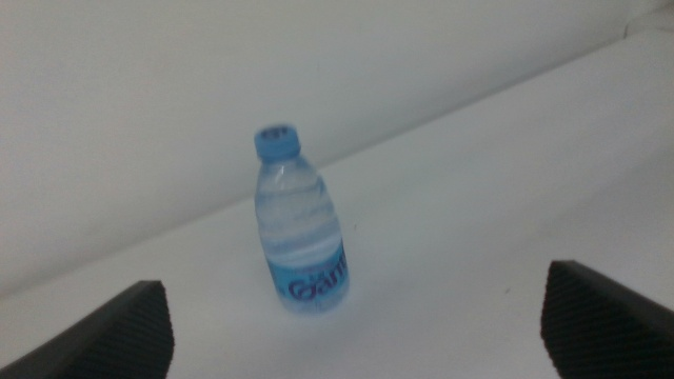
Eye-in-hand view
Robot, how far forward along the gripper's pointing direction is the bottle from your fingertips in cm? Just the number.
21.6
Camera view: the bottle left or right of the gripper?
left
